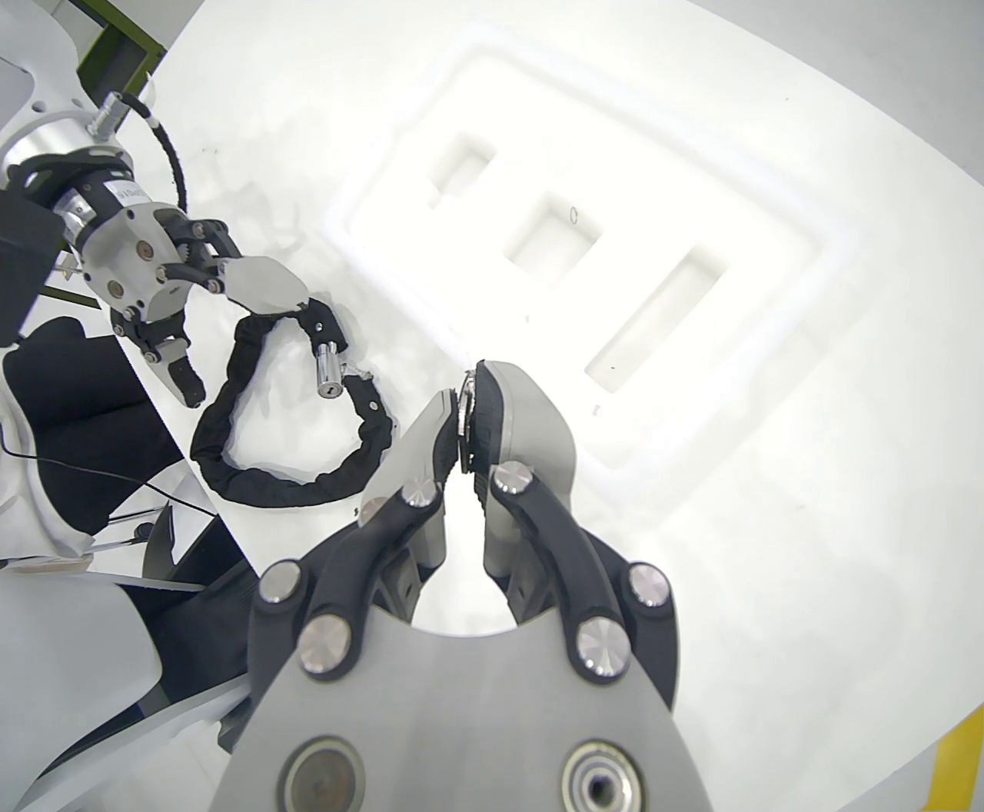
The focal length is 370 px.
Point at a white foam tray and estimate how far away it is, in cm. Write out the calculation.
Pixel: (544, 218)
Edges: (478, 359), (680, 114)
Size in the image = √((680 − 478)² + (359 − 114)²) = 318 px
True size ≈ 19.3 cm
Distance from the camera = focal length × true size / size in the image = 370 × 19.3 / 318 = 22.5 cm
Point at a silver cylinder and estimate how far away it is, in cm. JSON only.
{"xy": [329, 367], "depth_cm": 28.1}
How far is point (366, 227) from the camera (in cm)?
27.5
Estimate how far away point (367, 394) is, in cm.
28.9
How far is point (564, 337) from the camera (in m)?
0.23
